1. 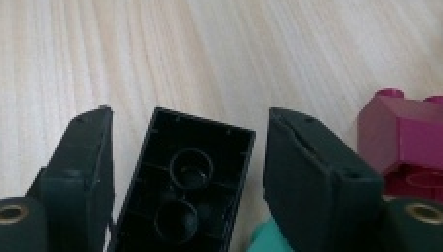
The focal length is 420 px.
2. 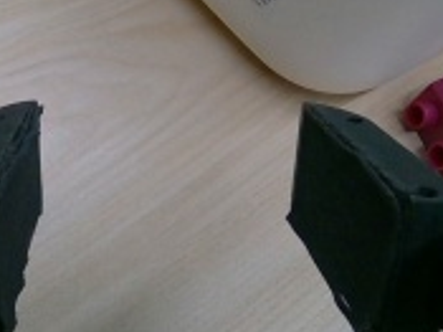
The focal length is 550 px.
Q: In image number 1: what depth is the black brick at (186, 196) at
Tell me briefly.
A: The black brick at (186, 196) sits 0.124 metres from the camera.
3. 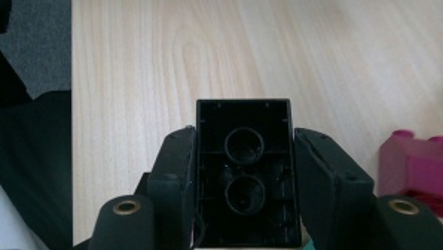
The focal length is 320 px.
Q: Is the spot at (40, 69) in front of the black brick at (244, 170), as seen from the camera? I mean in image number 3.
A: no
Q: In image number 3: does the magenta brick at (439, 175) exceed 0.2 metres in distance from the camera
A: no
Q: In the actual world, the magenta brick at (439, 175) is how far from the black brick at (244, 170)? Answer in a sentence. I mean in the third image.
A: The direct distance between the magenta brick at (439, 175) and the black brick at (244, 170) works out to 0.073 metres.
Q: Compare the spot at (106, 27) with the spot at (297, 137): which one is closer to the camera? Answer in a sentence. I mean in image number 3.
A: Looking at the spot at (106, 27) and the spot at (297, 137), what sits nearer the lens is the spot at (297, 137).
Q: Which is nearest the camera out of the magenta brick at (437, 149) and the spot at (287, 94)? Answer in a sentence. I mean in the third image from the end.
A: Out of the magenta brick at (437, 149) and the spot at (287, 94), closest to the camera is the magenta brick at (437, 149).
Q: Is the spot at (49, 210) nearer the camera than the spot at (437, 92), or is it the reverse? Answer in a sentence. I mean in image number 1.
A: Between the spot at (49, 210) and the spot at (437, 92), the one more in the foreground is the spot at (49, 210).
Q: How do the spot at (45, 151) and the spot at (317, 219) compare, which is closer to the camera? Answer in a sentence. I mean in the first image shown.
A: Of the spot at (45, 151) and the spot at (317, 219), the lower depth value goes to the spot at (317, 219).
